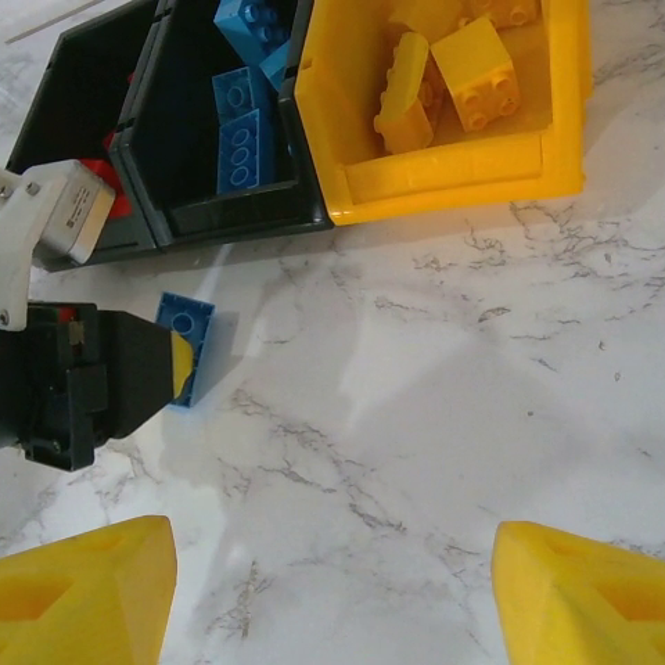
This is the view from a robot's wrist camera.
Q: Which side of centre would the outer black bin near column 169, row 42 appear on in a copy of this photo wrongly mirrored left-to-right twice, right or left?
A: left
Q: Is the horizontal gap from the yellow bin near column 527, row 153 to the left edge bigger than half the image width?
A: yes
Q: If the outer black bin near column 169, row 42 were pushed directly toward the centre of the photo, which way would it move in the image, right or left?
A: right
